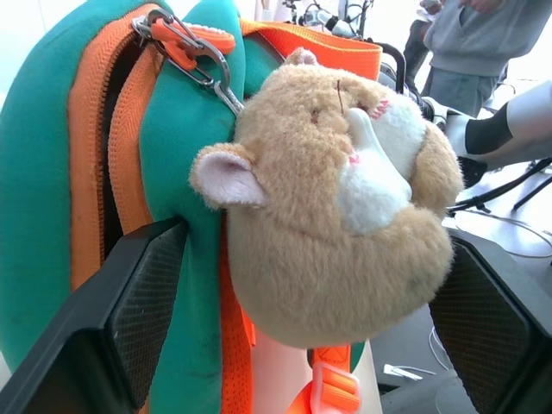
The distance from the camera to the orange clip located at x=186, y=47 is 0.10 metres.
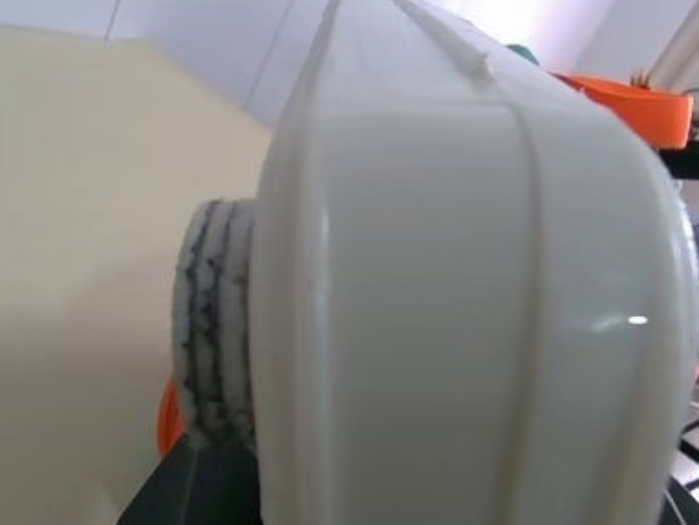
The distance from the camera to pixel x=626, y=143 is 0.07 metres.
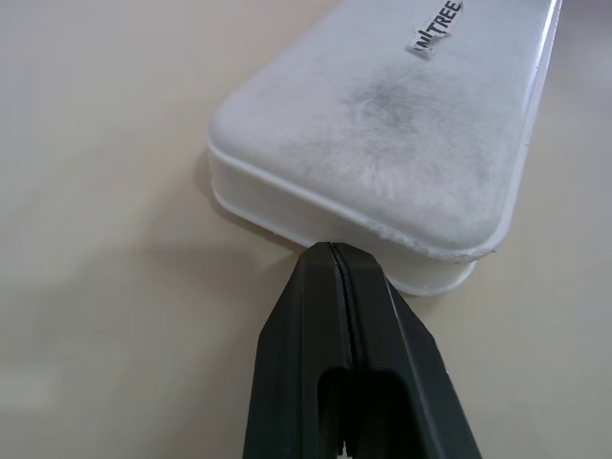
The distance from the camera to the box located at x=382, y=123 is 0.10 metres.
